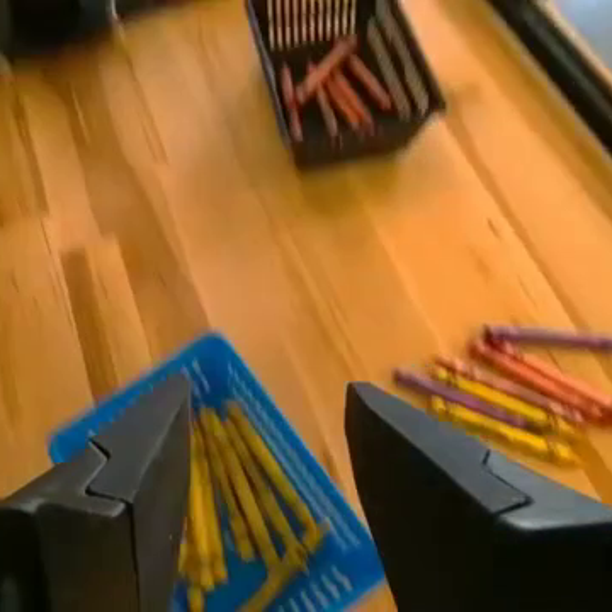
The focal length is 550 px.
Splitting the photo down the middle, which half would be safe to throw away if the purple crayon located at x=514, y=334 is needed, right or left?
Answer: Left.
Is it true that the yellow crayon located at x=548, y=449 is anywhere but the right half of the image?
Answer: No.
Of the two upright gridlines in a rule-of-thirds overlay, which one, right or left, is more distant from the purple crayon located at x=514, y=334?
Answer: Left.
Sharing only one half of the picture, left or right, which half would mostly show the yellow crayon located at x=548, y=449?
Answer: Right.
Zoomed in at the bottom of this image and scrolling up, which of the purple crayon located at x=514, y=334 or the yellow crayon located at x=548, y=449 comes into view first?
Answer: The yellow crayon.
